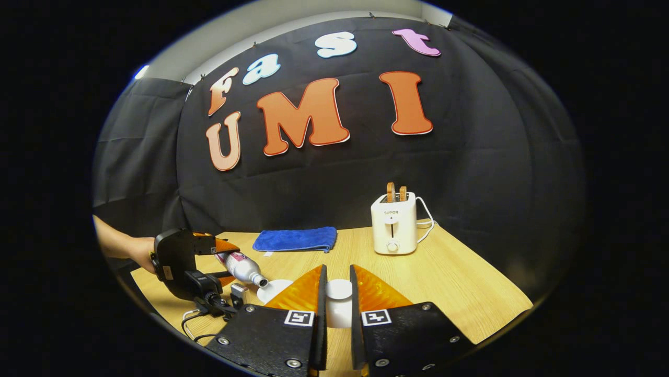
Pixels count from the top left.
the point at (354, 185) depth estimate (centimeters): 64
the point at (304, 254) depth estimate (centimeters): 53
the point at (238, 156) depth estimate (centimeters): 70
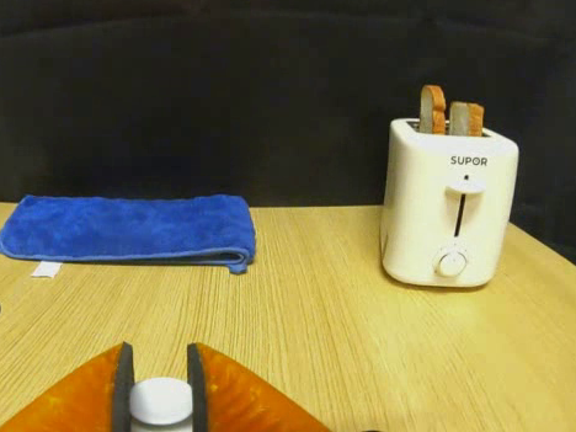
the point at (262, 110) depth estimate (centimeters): 53
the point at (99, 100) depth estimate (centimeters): 50
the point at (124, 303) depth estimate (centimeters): 35
